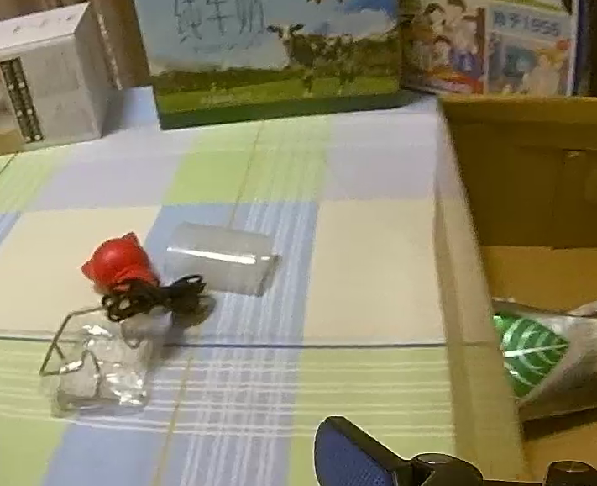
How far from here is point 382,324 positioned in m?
0.44

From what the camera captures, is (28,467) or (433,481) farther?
(28,467)

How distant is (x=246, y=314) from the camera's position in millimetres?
453

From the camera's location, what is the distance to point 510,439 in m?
0.20

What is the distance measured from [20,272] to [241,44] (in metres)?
0.33

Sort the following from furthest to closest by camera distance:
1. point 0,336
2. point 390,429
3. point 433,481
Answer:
1. point 0,336
2. point 390,429
3. point 433,481

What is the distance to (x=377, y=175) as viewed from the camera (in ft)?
1.94

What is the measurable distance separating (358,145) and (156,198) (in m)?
0.21

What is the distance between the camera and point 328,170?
603mm

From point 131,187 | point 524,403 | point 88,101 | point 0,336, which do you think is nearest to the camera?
point 524,403

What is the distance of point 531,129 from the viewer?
16.87 inches

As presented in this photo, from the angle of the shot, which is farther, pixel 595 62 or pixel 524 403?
pixel 595 62

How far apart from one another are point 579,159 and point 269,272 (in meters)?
0.26

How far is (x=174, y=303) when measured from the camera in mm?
432

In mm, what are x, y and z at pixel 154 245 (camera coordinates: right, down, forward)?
(-121, 2, 524)

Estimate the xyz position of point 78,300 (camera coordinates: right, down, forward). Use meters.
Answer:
(-0.173, 0.045, 0.475)

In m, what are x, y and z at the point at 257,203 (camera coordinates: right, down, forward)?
(-0.037, -0.035, 0.564)

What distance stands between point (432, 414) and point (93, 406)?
0.713 ft

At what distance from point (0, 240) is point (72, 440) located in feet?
0.87

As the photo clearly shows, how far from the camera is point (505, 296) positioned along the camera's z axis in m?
0.45

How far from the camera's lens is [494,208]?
473mm

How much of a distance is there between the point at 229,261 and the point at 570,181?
0.884ft

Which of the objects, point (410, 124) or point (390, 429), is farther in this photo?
point (410, 124)
